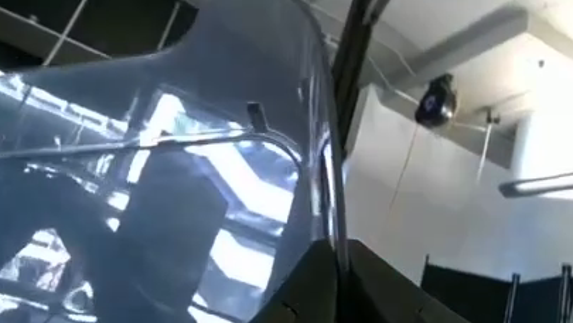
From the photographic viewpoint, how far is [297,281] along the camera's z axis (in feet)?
0.266

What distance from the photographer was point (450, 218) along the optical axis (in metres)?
2.988

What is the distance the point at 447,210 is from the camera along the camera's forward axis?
2996 millimetres

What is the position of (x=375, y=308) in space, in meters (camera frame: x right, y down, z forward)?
(0.014, 0.023, 0.071)

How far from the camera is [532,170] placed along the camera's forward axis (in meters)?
2.462

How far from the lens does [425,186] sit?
9.886 ft

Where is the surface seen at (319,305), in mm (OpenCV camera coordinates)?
(5, 23, 71)

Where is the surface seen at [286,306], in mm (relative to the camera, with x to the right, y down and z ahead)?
(0, 23, 71)

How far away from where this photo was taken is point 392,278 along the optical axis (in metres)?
0.082

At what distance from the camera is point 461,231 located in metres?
2.964

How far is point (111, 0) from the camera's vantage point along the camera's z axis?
320.5cm

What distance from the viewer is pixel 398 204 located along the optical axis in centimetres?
300.3
